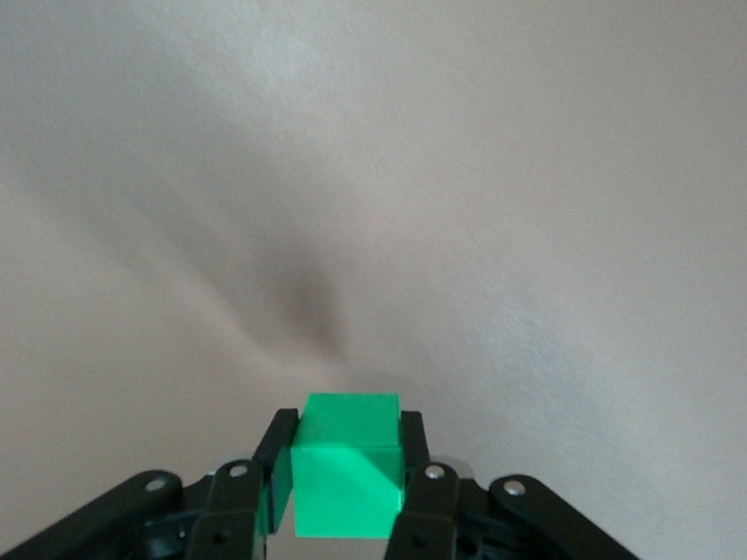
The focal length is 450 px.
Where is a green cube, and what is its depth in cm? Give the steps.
Pixel: (348, 463)
Edges: (347, 393), (347, 537)
Size in pixels = 537 - 393 = 144 px
Physical size: about 4.7 cm
Depth = focal length * physical size / size in pixels = 450 * 4.7 / 144 = 14.7 cm
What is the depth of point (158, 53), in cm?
19.5
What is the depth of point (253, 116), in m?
0.20
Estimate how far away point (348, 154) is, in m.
0.20
